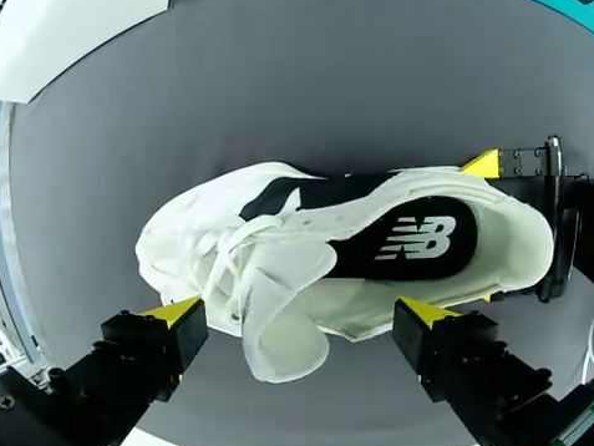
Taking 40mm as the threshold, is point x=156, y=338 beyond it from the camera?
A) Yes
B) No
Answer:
A) Yes
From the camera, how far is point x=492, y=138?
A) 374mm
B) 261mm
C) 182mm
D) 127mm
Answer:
C) 182mm
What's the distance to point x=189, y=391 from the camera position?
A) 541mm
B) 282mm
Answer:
B) 282mm
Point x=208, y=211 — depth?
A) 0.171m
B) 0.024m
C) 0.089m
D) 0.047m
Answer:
A) 0.171m
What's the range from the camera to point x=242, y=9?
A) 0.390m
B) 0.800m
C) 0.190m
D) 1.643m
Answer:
C) 0.190m
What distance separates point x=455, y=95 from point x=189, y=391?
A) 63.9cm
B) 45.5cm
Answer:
B) 45.5cm
